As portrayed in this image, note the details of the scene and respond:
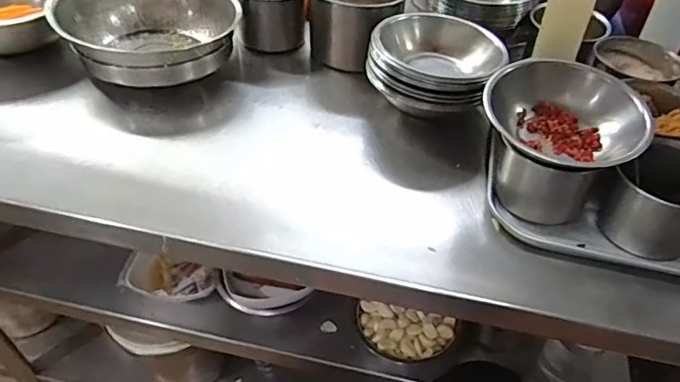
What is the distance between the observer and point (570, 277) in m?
0.486

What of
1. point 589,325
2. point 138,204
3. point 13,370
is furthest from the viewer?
point 13,370

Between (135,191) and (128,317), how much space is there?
370 mm

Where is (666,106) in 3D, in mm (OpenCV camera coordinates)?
(401, -104, 597)

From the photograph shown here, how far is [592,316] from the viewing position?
0.462 metres

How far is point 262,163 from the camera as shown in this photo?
636 mm

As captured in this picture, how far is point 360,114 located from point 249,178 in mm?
187

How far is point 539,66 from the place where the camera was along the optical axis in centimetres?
52.6

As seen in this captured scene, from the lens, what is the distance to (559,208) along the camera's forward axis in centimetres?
55.6

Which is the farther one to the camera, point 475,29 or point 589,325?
point 475,29

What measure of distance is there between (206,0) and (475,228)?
519 mm

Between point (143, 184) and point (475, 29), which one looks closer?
point (143, 184)

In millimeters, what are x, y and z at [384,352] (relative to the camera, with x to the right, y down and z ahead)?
(66, 233, 724)

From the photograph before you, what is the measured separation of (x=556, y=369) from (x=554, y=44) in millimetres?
475

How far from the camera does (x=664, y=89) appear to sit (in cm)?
60.5

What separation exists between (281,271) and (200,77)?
0.347 meters

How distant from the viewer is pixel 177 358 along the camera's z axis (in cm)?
110.6

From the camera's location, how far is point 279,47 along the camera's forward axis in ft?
2.741

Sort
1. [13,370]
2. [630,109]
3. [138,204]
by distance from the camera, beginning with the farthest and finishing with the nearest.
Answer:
[13,370], [138,204], [630,109]

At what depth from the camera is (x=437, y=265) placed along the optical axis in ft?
1.680

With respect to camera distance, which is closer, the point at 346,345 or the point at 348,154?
the point at 348,154

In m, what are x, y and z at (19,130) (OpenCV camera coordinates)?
(-0.378, -0.071, 0.667)

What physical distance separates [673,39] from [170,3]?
740 mm
